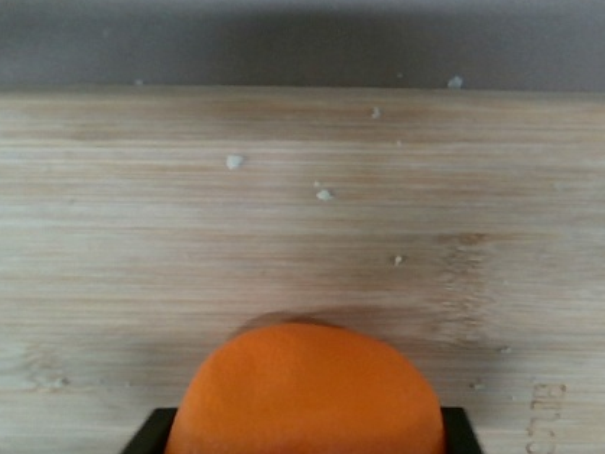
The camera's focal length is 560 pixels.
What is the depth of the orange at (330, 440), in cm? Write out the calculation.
True size ≈ 6.3 cm
Endpoints: (169, 440), (442, 440)
Apparent size = 442 − 169 = 273 px
Distance from the camera = focal length × true size / apparent size = 560 × 6.3 / 273 = 12.9 cm
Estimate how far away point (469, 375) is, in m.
0.166
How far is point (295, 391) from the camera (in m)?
0.129
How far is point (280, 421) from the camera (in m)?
0.123
